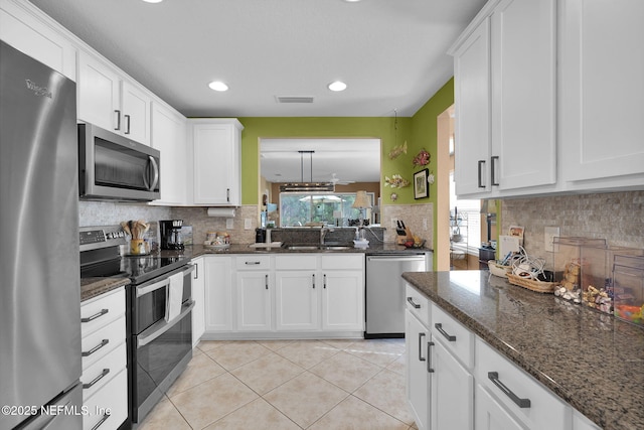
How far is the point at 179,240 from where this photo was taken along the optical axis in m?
3.02

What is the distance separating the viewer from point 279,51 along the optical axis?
2047 mm

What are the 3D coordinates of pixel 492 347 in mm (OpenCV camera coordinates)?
(539, 419, 927)

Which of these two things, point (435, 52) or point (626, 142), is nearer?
point (626, 142)

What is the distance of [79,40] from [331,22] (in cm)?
146

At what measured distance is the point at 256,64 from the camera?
2.22 m

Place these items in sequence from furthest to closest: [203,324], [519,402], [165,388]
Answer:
[203,324] → [165,388] → [519,402]

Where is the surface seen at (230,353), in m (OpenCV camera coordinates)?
(-0.83, 1.26, 2.67)

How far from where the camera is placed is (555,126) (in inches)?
41.7

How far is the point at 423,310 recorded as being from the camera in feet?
4.96

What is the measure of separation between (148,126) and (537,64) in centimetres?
263

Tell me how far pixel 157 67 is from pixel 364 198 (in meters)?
2.61

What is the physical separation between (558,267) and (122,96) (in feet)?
9.28

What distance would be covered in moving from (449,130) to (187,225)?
3021 mm

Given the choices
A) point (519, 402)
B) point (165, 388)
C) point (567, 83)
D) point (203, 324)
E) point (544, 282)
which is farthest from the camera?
point (203, 324)

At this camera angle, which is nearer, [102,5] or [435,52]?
[102,5]

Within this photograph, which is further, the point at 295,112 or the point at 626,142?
the point at 295,112

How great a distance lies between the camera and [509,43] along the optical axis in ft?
4.22

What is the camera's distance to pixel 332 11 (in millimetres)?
1650

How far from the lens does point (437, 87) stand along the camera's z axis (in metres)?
2.66

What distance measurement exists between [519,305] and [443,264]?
5.62 ft

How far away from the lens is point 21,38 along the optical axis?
1.36 meters

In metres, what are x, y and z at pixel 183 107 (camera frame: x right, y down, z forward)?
(-1.47, -1.14, 3.12)
